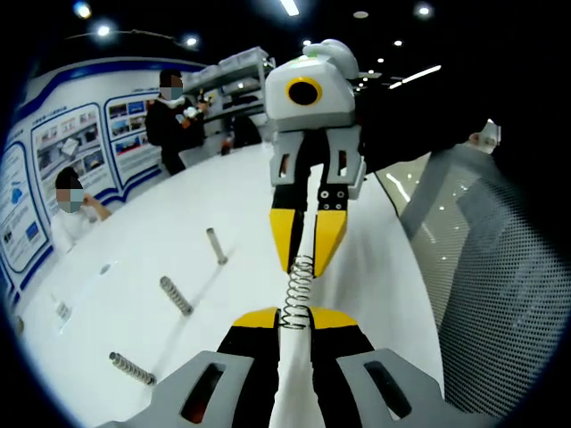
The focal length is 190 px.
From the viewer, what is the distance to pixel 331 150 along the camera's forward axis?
148 mm

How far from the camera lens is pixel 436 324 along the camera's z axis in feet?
0.439

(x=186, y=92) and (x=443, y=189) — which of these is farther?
(x=186, y=92)

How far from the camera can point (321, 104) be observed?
12.9cm

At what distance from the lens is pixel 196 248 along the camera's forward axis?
30.7 centimetres

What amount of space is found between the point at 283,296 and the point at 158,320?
16.9cm

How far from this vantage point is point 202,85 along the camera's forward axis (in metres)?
2.075

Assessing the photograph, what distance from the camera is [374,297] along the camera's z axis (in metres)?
0.178

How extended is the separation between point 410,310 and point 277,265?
0.176 m

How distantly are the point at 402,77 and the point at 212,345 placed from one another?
6.520m

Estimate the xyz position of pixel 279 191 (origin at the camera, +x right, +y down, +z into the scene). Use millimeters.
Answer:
(-9, -22, 148)

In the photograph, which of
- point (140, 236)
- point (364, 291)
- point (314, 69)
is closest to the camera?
point (314, 69)

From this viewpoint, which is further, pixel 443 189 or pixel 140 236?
pixel 140 236

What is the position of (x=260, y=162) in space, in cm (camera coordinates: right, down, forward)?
(-14.1, -26.8, 86.5)

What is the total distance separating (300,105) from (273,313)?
14.8 centimetres

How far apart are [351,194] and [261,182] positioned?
1.556ft

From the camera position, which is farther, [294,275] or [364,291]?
[364,291]

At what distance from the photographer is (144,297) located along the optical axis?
206 mm

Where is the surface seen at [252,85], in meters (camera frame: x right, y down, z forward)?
(-0.819, -2.914, 3.313)

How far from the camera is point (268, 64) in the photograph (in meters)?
1.942

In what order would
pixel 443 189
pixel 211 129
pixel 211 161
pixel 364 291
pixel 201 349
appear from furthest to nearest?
pixel 211 129 > pixel 211 161 > pixel 443 189 > pixel 364 291 > pixel 201 349

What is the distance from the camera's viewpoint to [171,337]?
153 mm

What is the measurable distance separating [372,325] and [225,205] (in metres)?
0.418
